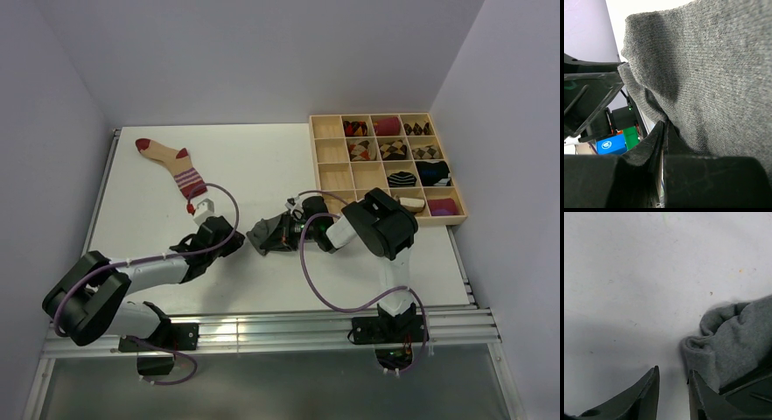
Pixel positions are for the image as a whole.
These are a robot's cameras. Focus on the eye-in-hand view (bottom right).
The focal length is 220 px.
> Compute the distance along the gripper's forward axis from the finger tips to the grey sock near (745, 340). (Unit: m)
The grey sock near (745, 340): 0.064 m.
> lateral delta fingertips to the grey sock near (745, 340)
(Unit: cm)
I'd say 6.8 cm to the right.
